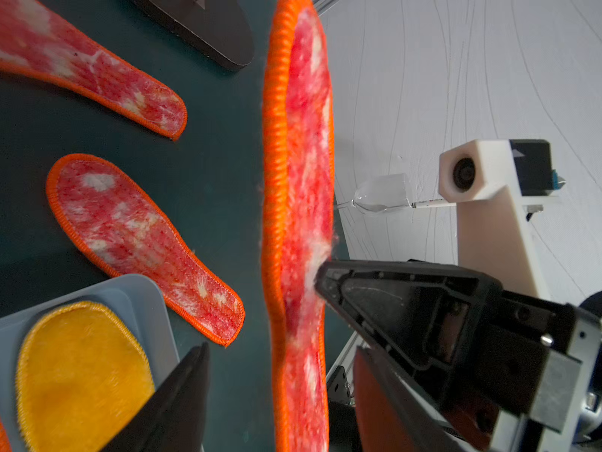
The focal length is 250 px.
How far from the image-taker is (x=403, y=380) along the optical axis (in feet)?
0.47

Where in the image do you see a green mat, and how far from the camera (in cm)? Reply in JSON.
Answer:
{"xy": [25, 121], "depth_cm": 17.5}

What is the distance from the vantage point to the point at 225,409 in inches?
11.26

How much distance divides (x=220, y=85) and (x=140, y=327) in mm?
308

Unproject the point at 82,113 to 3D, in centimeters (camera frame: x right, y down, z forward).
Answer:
(-19.2, -9.2, 20.6)

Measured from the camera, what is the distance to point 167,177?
263 mm

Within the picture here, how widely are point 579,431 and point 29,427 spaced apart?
0.962ft

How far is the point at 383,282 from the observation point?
13.7 centimetres

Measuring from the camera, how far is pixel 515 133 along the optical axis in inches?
19.15

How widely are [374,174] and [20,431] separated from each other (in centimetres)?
63.1

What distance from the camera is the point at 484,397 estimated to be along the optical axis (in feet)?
0.38

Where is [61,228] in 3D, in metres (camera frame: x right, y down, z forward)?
(-0.188, 0.002, 0.185)

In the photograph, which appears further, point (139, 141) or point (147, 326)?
point (139, 141)

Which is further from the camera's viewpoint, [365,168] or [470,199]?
[365,168]

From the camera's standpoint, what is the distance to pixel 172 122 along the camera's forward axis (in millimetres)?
270

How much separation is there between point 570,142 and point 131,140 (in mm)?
660

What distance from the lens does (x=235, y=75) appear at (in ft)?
1.26

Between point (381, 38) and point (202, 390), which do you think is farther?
point (381, 38)
